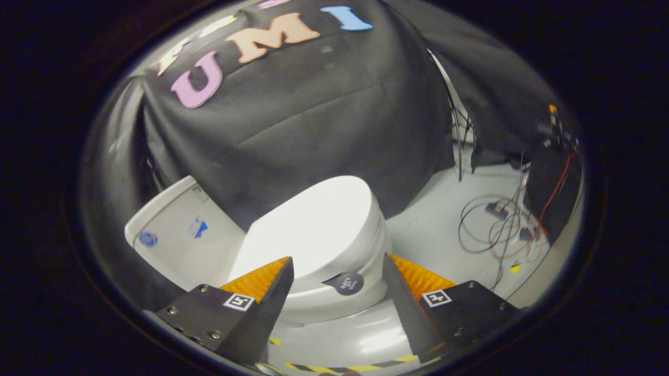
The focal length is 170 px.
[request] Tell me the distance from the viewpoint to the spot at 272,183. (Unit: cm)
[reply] 74.3 cm
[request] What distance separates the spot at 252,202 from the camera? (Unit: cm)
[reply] 78.0 cm
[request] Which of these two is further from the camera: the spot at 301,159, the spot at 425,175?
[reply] the spot at 425,175
